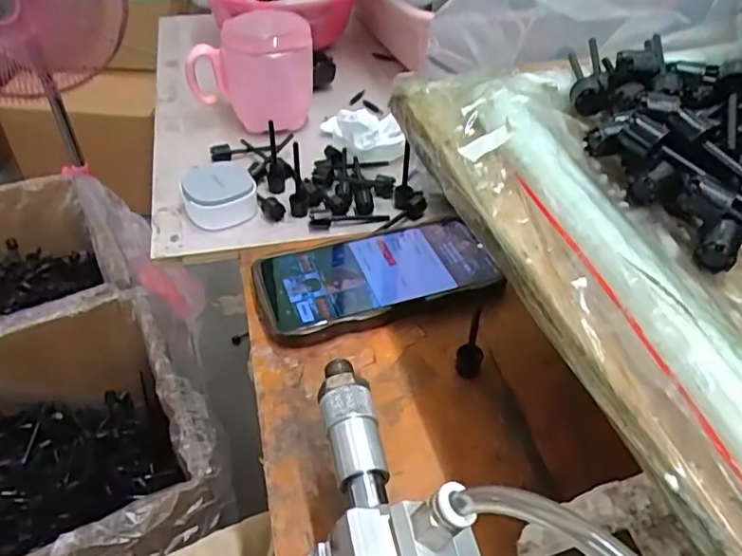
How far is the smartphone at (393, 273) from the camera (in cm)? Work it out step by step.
Opposite edges: (258, 308), (487, 251)
True span across the line of sight: about 16.2 cm
Apparent span = sqrt((487 - 258)^2 + (308 - 251)^2) = 236 px
Focal length: about 600 px
Distance = focal length * true span / apparent span = 600 * 16.2 / 236 = 41.2 cm
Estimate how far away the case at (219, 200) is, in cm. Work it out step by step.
Opposite edges: (180, 192), (257, 192)
True span across the line of sight: about 5.9 cm
Apparent span = 257 - 180 = 77 px
Distance = focal length * true span / apparent span = 600 * 5.9 / 77 = 46.0 cm
